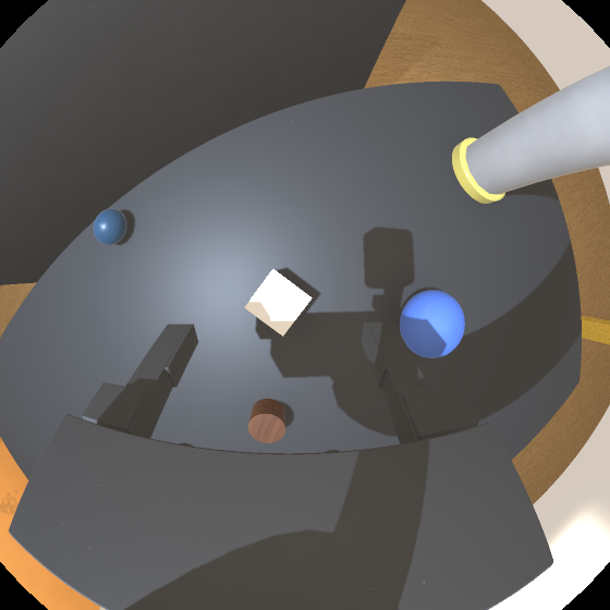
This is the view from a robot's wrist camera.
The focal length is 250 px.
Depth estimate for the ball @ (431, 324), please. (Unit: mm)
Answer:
Somewhere near 191 mm.
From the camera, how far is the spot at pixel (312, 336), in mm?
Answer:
246 mm from the camera.
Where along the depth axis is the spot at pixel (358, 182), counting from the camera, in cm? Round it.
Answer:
I'd say 23 cm.
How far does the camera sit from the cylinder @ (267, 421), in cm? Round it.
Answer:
The cylinder @ (267, 421) sits about 22 cm away.
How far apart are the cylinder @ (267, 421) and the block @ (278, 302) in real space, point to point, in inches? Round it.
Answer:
Looks like 5 in.
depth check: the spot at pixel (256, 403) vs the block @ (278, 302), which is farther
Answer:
I'd go with the spot at pixel (256, 403).
